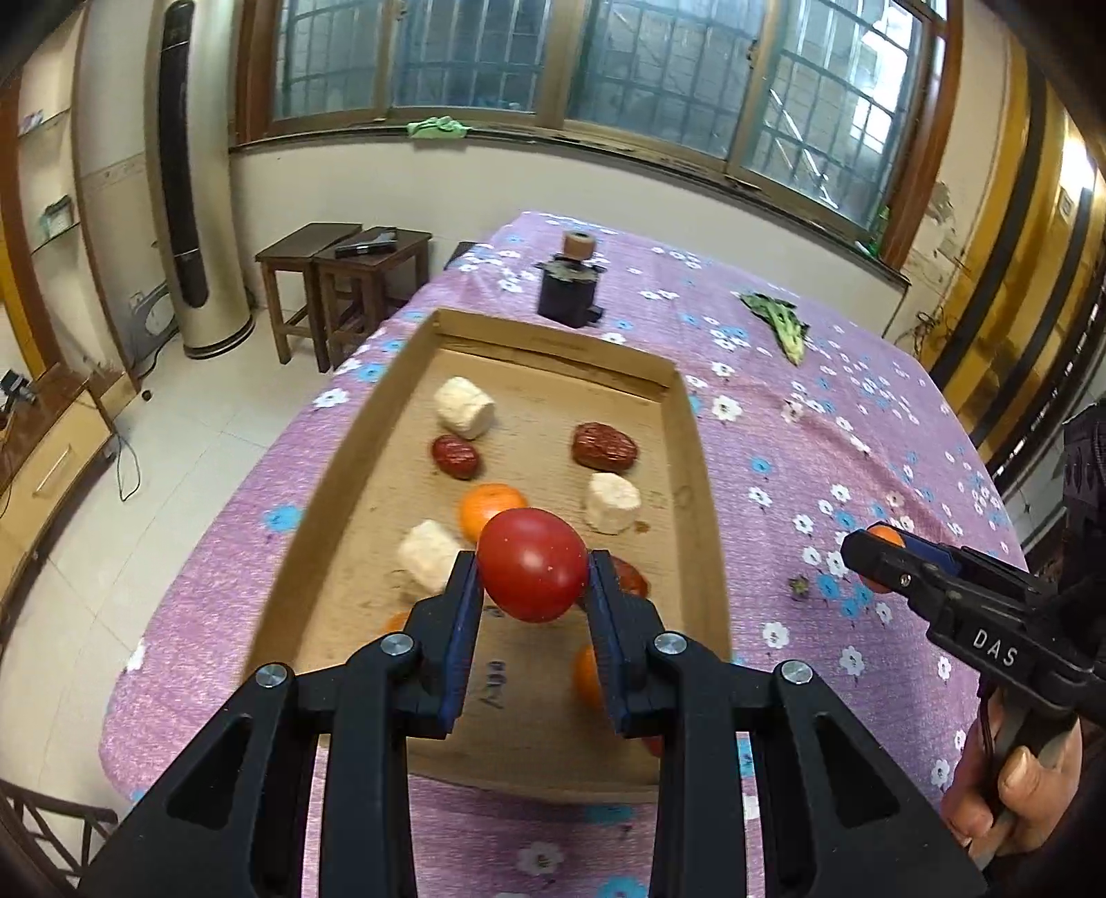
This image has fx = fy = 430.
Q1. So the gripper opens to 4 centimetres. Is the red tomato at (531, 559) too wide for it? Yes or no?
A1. No

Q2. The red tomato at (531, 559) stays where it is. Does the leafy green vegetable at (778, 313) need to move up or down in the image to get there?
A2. Down

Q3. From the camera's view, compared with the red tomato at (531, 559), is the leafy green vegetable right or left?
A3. Right

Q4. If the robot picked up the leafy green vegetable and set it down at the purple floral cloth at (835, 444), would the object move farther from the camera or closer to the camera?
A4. Closer

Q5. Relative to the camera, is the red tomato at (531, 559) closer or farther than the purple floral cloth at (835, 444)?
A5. Closer

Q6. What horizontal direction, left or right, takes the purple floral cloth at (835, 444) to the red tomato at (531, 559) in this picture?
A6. Left

